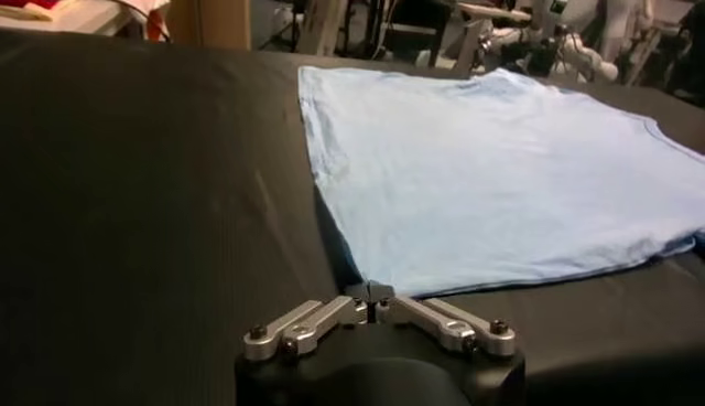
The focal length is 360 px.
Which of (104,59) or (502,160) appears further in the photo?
(104,59)

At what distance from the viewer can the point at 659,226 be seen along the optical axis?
337 millimetres

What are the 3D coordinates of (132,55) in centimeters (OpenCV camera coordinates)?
(-30.5, -20.5, 49.5)

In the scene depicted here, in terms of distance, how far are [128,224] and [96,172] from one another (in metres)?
0.076

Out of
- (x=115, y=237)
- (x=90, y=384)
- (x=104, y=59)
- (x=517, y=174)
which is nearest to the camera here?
(x=90, y=384)

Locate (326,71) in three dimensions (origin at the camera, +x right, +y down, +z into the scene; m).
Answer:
(-0.040, -0.196, 0.534)

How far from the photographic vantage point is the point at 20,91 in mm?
381

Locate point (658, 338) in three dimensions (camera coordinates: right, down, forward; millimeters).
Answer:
(206, 90, 242)

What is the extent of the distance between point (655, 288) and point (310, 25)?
2.875m

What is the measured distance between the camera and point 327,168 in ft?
1.123

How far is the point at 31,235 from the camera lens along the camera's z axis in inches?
9.36

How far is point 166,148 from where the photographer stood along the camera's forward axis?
1.104ft

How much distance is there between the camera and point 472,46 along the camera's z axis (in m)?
1.768

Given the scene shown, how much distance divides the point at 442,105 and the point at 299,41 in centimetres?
287.6

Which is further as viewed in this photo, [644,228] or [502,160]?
[502,160]

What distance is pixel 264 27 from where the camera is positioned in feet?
12.065

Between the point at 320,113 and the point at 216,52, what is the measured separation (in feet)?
0.793

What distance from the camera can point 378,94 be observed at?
0.494 metres

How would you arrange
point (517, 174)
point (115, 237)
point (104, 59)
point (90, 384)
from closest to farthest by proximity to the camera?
1. point (90, 384)
2. point (115, 237)
3. point (517, 174)
4. point (104, 59)

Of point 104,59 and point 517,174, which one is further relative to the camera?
point 104,59

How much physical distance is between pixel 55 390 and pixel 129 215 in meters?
0.125

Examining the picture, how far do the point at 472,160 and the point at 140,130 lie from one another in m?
0.340

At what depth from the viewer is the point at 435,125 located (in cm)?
44.3
